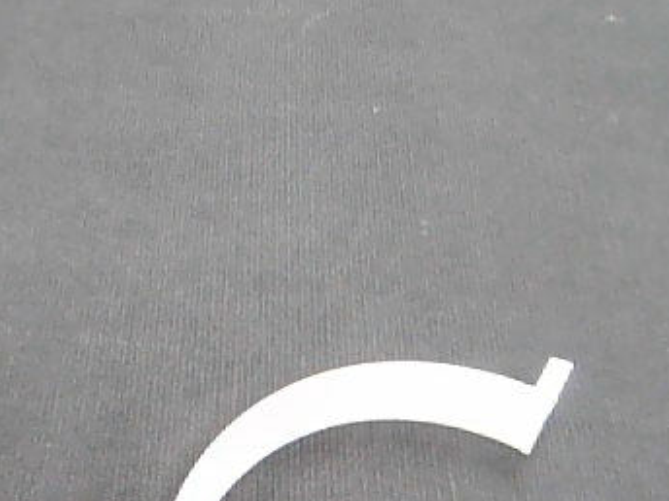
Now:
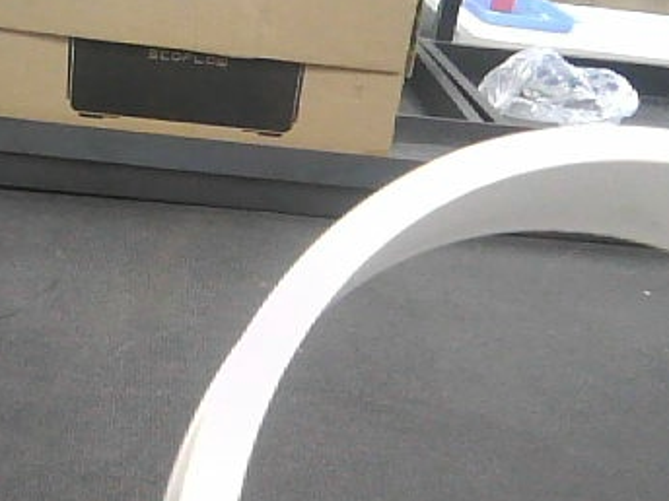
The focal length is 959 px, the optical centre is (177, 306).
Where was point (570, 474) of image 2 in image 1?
out of view
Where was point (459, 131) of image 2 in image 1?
out of view
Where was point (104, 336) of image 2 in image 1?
[277, 3]
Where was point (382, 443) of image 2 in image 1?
out of view
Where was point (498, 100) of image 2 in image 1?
out of view
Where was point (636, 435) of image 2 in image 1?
out of view
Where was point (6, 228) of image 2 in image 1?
out of view
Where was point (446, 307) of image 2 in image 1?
out of view
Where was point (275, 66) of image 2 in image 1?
out of view
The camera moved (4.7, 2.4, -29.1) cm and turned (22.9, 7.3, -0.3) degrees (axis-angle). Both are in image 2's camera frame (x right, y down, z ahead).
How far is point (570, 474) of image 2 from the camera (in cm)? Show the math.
Same point in image 1: out of view, so can't triangulate
Depth ≈ 70.3 cm
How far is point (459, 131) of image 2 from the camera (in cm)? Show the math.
Same point in image 1: out of view, so can't triangulate
Depth ≈ 123.7 cm
